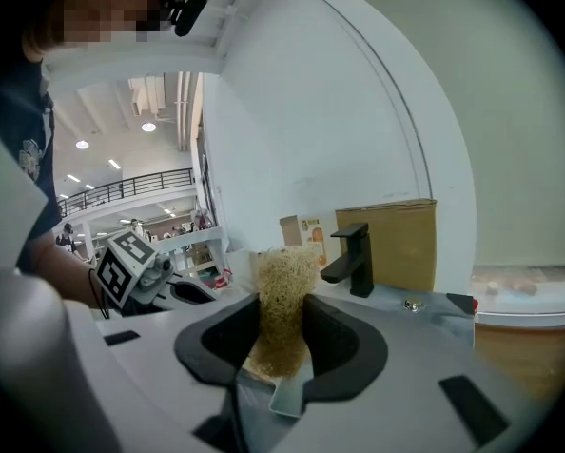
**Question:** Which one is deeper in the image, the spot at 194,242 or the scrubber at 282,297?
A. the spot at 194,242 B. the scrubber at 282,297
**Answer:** A

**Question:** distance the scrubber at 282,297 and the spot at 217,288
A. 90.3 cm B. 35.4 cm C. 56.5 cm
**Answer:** A

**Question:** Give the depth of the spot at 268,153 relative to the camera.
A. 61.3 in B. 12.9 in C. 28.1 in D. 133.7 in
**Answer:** C

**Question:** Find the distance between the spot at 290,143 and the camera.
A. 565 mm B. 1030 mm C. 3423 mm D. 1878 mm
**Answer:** A

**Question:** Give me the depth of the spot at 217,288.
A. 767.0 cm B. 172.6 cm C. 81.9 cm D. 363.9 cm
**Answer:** C

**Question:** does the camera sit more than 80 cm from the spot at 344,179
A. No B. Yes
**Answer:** A

